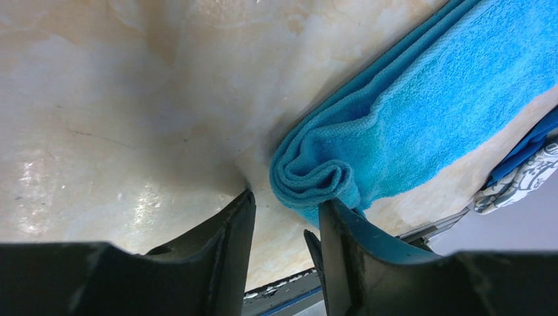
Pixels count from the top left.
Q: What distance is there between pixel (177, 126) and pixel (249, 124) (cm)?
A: 2.9 cm
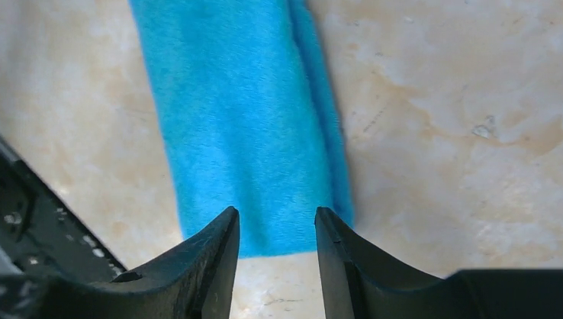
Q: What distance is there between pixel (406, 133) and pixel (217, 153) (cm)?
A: 11.7 cm
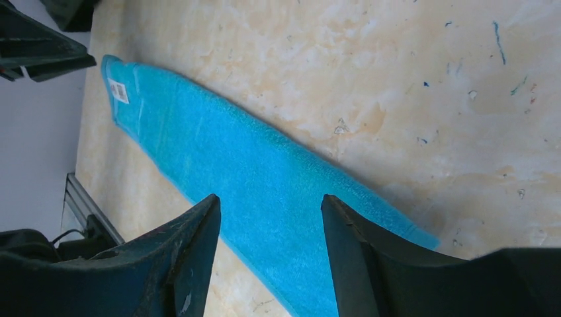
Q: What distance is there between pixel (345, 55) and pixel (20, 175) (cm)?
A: 77.1 cm
